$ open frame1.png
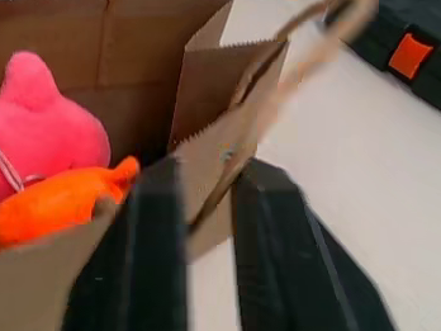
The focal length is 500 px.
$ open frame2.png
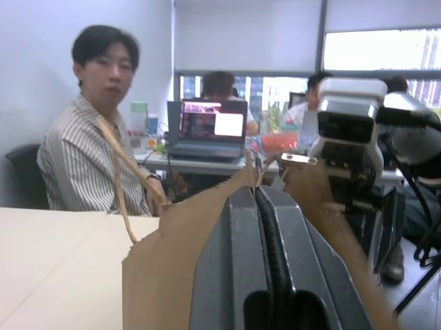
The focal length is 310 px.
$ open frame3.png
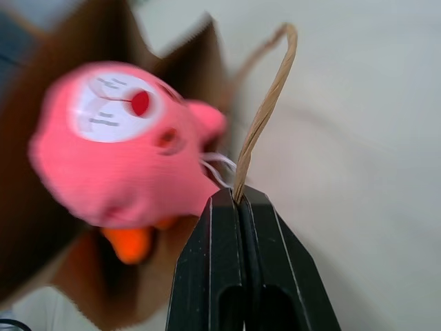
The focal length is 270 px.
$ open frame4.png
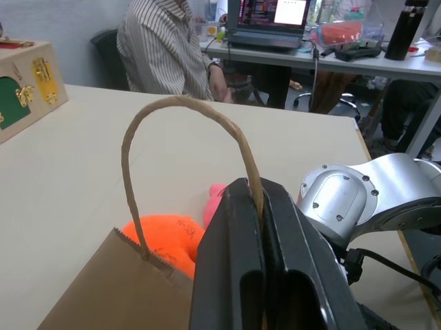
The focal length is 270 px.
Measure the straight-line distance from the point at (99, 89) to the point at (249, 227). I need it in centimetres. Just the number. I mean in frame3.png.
10.5

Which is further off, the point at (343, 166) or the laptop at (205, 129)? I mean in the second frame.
laptop at (205, 129)

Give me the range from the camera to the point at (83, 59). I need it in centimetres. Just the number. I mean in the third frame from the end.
90.2

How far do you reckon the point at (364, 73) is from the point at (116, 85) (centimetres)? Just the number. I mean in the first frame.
36.3

